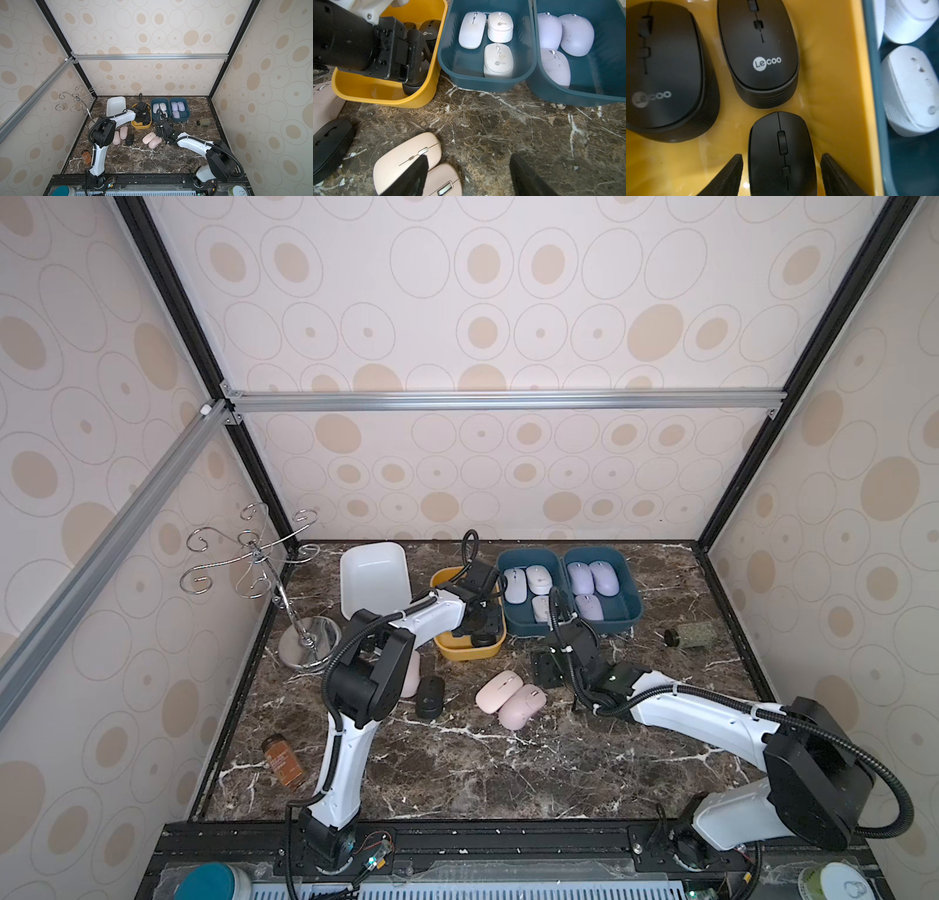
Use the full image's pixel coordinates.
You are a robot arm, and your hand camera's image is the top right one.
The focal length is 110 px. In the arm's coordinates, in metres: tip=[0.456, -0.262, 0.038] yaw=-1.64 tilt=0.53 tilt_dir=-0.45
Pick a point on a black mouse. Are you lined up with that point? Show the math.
Black mouse: pixel (781, 144)
Where the gripper would land: (781, 159)
Offset right in the picture ≈ -0.001 m
Offset up in the picture ≈ 0.016 m
Picture right, in the arm's axes = (cos(yaw), sin(yaw)) = (cos(-1.64), sin(-1.64)) = (-0.069, -0.998)
Picture up, in the arm's axes = (-sin(yaw), cos(yaw)) = (0.998, -0.069)
Move = offset right × picture right + offset up × picture up = -0.001 × (-0.069, -0.998) + 0.016 × (0.998, -0.069) = (0.016, 0.000) m
New position = tip + move = (0.456, -0.262) + (0.016, 0.000) = (0.472, -0.262) m
Distance to move = √(0.016² + 0.000²) = 0.016 m
Lined up (within 0.02 m)? 0.016 < 0.02, so yes
